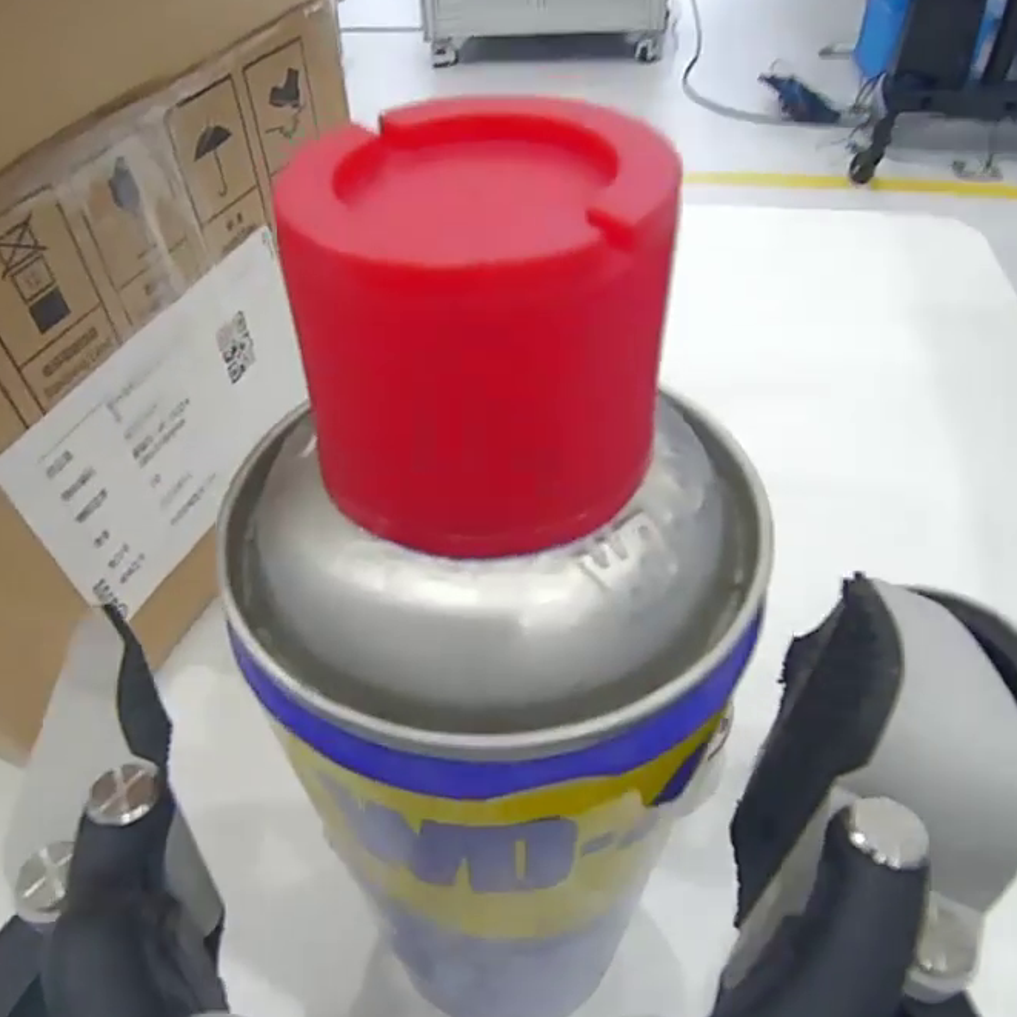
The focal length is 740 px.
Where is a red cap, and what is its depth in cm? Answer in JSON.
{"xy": [476, 262], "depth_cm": 5.5}
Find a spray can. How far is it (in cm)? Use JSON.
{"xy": [496, 566], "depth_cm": 7.8}
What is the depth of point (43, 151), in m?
0.168
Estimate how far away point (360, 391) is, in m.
0.066
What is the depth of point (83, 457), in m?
0.211
